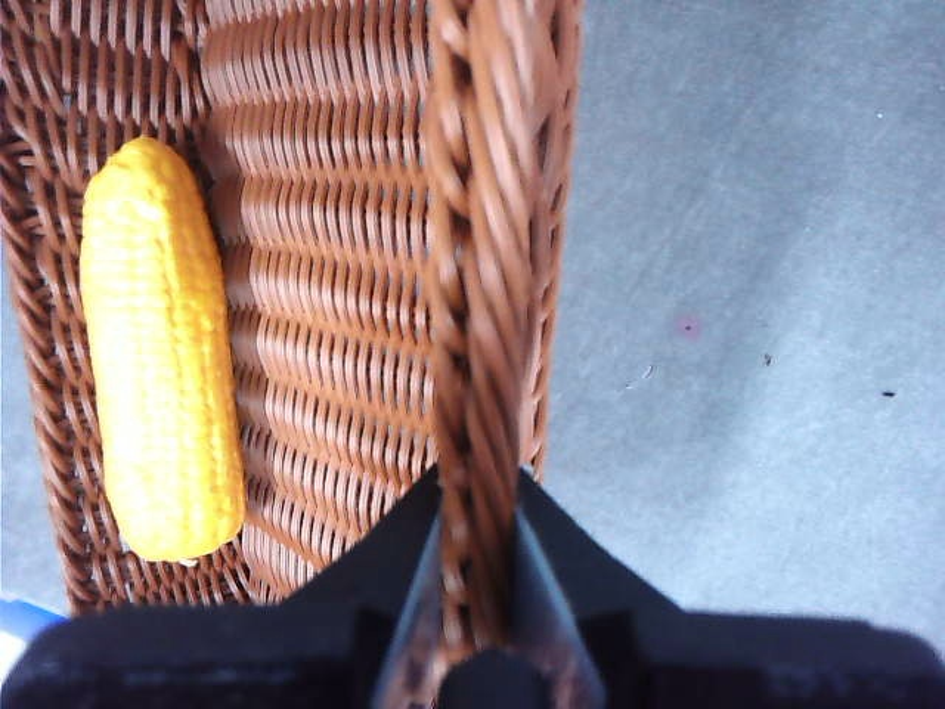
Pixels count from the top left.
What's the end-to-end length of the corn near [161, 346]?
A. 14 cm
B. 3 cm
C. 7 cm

A

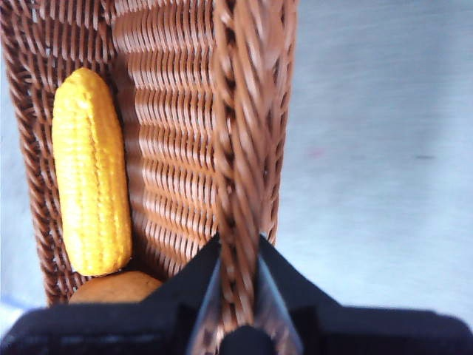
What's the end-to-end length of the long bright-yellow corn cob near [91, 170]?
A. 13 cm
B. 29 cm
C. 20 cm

A

